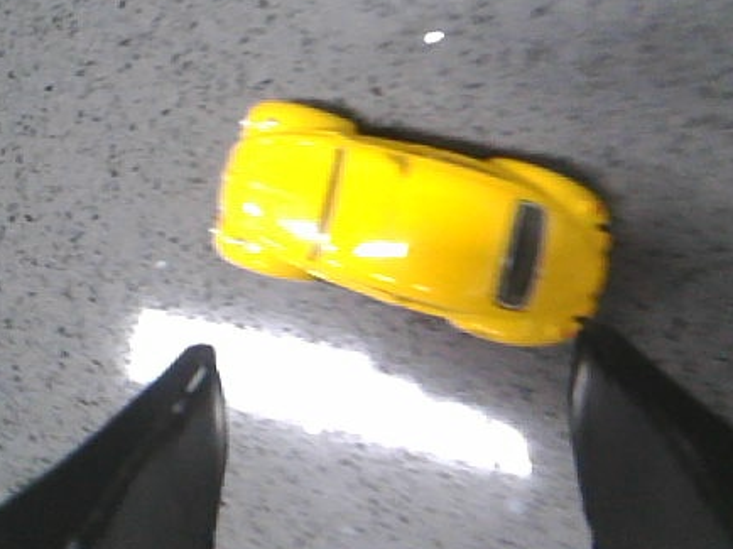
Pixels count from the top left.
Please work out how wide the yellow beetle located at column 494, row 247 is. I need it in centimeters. 4.0 centimeters
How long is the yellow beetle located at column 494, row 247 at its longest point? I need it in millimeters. 105 millimeters
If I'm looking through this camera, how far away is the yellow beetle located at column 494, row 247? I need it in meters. 0.200 meters
